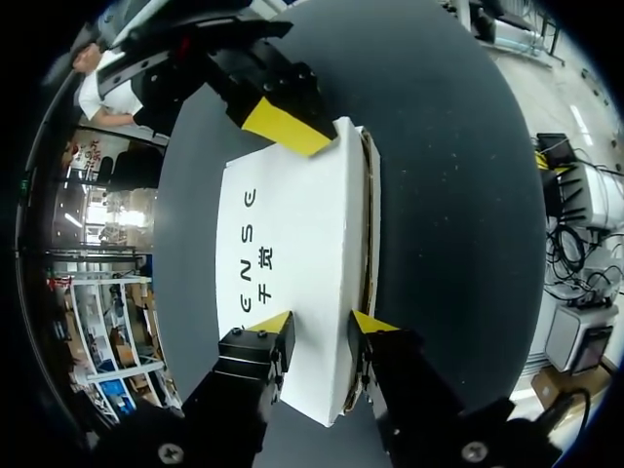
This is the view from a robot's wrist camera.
1. At what distance from the camera does the spot at pixel (202,329) appear? No need to be exact.
It's about 276 mm away.
2. In this picture, how far from the camera is the spot at pixel (283,139)? No need to be exact.
I'd say 97 mm.
3. Is the spot at pixel (160,280) nearer the camera than the spot at pixel (291,410) is? Reply YES or NO.
NO
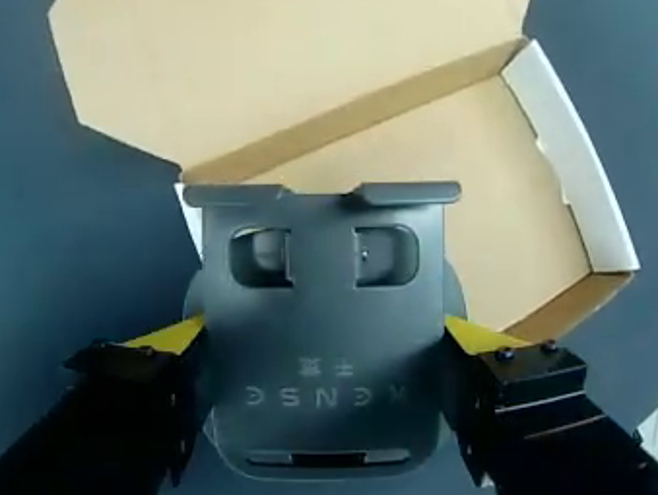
4. At what distance from the camera does the spot at pixel (288,402) appear? No need to be exact.
It's about 103 mm away.
5. In this picture, how far from the camera is the spot at pixel (478,65)? No need to be exact.
I'd say 202 mm.
6. Is the spot at pixel (480,418) nearer the camera than the spot at pixel (412,216) is? Reply YES or NO.
YES
